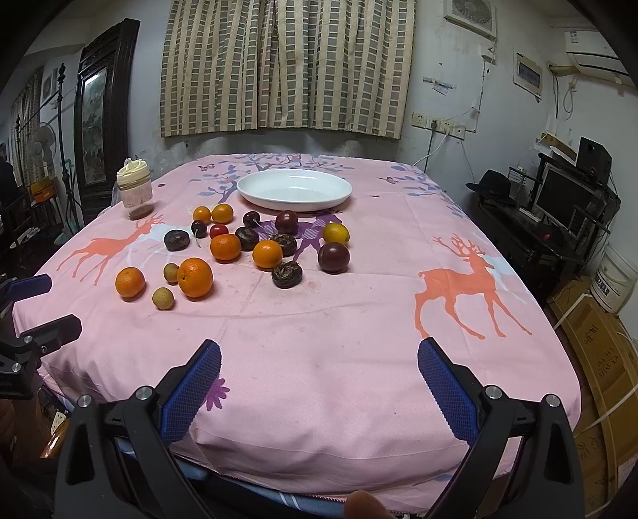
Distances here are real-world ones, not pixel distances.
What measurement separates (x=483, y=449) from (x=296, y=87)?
1.34m

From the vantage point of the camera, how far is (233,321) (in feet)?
0.72

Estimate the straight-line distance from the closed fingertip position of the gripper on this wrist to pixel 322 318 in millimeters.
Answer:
111

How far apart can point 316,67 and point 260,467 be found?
1414 millimetres

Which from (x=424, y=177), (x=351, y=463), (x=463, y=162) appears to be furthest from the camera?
(x=463, y=162)

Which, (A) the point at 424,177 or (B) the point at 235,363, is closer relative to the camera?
(B) the point at 235,363

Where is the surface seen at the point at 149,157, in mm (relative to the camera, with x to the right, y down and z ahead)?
(-1065, -711, 1134)

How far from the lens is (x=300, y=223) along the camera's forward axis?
42.0 centimetres

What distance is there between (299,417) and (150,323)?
179 millimetres

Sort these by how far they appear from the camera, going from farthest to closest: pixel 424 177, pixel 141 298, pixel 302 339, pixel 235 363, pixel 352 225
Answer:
pixel 424 177
pixel 352 225
pixel 141 298
pixel 302 339
pixel 235 363

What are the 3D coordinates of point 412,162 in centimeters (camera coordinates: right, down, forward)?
(52.2, -62.7, 123.7)

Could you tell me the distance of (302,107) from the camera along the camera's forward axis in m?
1.02

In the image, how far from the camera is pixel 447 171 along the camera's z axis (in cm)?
122.9

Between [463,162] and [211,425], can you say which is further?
[463,162]

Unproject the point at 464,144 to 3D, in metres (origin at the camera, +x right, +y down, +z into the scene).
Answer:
(0.846, -0.750, 1.124)

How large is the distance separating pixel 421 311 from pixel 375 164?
28.29 inches

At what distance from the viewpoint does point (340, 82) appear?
952 mm

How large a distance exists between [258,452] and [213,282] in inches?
8.06

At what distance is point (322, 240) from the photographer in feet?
1.26

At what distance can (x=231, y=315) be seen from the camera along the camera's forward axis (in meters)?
0.24

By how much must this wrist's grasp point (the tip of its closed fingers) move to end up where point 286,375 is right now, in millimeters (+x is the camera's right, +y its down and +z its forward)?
(-28, 45, 51)

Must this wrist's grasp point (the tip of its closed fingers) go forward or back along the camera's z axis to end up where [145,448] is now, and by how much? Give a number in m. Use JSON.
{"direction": "back", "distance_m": 0.091}

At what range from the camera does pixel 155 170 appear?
3.587 feet

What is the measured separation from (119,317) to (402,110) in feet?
4.27

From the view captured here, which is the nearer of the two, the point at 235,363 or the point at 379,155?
the point at 235,363

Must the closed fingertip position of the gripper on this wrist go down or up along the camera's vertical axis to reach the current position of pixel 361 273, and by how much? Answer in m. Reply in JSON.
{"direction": "up", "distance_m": 0.035}

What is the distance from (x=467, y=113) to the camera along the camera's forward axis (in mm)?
1012
